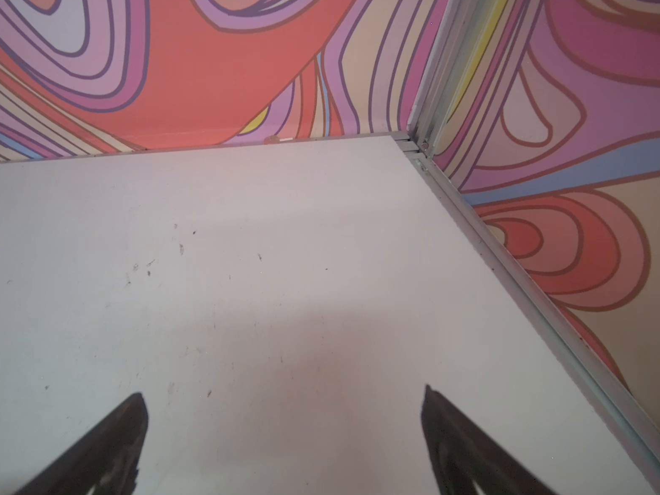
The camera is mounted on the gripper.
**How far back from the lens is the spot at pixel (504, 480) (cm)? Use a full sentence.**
Relative to the camera, the spot at pixel (504, 480) sits at a depth of 7.1 centimetres.

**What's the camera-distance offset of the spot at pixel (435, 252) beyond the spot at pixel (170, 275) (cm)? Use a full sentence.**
The spot at pixel (435, 252) is farther from the camera than the spot at pixel (170, 275) by 6.6 centimetres.

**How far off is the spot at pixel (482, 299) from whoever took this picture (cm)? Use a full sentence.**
Seen from the camera, the spot at pixel (482, 299) lies at a depth of 27.0 centimetres.

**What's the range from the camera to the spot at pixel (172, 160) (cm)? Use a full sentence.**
The camera's distance to the spot at pixel (172, 160) comes out to 33.6 centimetres.

